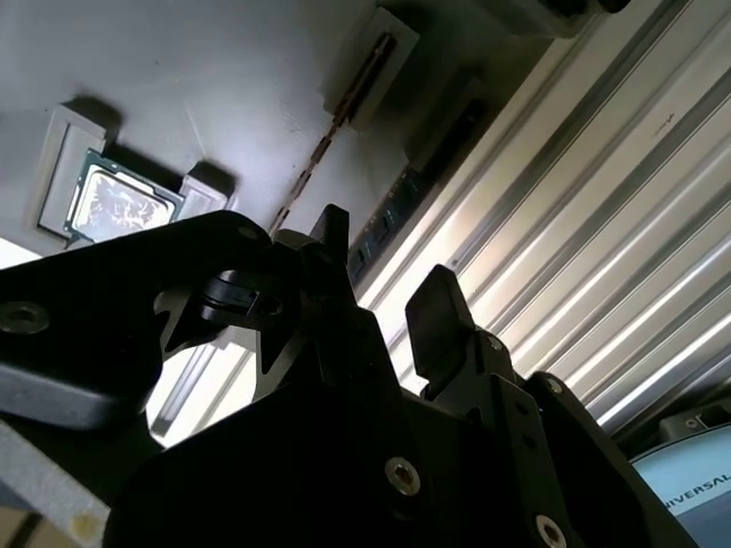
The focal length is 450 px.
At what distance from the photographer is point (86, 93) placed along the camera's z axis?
6.41 inches

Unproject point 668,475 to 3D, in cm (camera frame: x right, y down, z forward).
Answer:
(15.9, 10.6, 23.4)

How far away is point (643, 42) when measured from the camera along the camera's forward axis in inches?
6.51

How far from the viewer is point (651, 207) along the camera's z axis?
0.20 metres

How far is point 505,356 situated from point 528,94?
0.11 meters

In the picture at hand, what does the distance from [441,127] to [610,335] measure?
5.99 inches

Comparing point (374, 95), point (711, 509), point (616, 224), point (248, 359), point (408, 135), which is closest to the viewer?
point (374, 95)

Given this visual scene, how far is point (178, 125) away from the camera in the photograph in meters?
0.17

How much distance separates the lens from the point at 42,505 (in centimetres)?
5.9

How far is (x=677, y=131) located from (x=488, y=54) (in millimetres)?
88

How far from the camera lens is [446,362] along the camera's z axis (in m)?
0.12

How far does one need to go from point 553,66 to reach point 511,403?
0.14 metres

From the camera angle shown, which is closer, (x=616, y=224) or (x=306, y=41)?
(x=306, y=41)

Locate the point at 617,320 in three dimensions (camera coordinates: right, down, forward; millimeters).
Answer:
(129, 24, 229)

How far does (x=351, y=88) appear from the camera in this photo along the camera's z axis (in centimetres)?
14.8

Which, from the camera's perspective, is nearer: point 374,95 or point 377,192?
point 374,95

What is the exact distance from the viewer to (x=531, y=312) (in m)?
0.22
